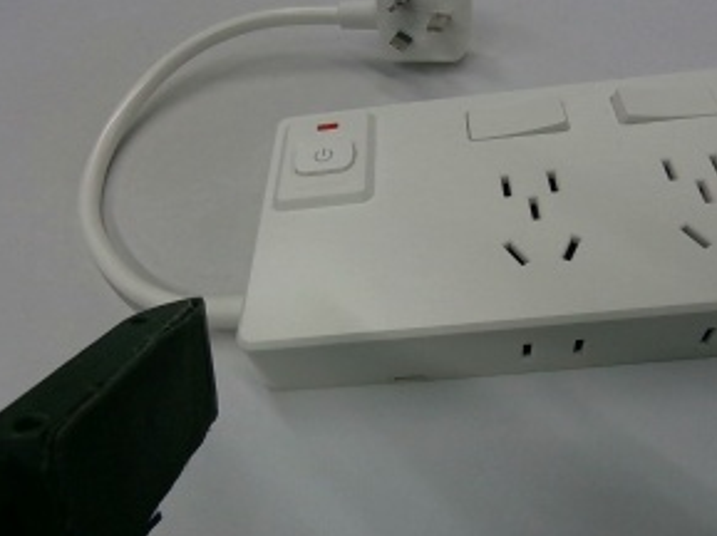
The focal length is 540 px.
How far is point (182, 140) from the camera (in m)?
0.218
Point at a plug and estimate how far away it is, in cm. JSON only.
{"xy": [418, 13], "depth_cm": 20.9}
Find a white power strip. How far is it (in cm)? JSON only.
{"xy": [549, 229], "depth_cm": 13.9}
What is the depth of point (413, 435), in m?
0.137
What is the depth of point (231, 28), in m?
0.228
